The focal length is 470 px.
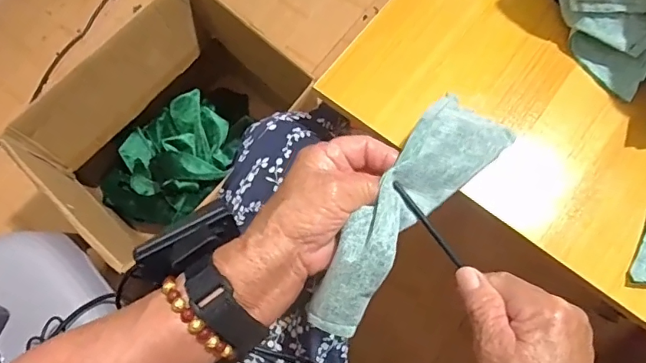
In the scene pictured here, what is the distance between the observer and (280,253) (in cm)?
30.3

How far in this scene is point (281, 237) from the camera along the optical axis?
30.5 centimetres

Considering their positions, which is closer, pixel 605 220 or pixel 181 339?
pixel 181 339

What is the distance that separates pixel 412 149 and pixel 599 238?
6.15 inches

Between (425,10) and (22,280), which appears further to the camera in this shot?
(22,280)

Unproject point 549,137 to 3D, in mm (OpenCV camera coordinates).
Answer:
(177, -35, 371)

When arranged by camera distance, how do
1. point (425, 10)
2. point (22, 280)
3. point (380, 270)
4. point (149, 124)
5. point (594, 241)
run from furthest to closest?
point (149, 124) > point (22, 280) > point (425, 10) > point (594, 241) > point (380, 270)

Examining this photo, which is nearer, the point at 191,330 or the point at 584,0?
the point at 191,330

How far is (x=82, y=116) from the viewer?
68.9 centimetres

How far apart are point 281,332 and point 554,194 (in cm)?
25.1

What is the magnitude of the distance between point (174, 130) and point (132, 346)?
0.59 meters

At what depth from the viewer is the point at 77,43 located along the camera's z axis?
948mm

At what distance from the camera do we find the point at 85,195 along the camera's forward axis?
73.6 cm

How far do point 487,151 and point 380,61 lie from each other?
11.8 cm

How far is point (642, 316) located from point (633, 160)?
114 millimetres

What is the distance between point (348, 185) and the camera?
0.31 metres

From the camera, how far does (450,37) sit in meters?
0.39

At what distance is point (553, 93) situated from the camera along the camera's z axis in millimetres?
378

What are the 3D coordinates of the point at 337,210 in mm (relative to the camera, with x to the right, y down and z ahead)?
(9, 19, 306)

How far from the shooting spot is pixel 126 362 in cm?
27.9

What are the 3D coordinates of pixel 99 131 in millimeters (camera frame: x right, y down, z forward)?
(-340, -76, 718)

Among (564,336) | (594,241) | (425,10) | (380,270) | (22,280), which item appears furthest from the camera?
(22,280)

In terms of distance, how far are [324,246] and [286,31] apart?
72.1 centimetres
